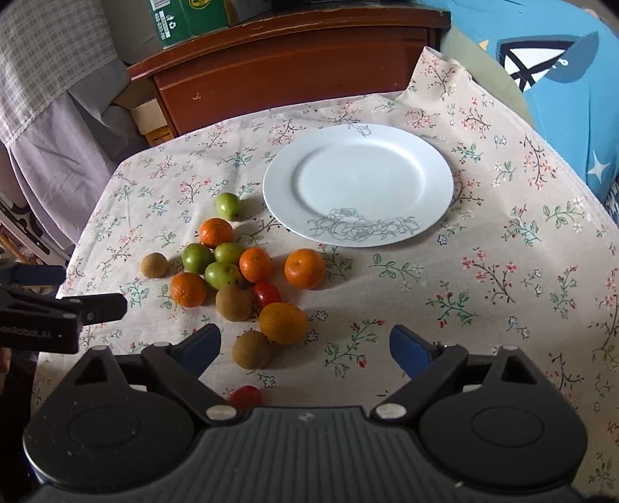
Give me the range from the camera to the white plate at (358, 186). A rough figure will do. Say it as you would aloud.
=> Thirty centimetres.
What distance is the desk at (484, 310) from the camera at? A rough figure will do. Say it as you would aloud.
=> Twenty centimetres.
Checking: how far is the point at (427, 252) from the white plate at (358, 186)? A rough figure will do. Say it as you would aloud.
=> Eleven centimetres.
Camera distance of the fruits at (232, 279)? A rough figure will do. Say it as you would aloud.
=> Twenty-three centimetres.
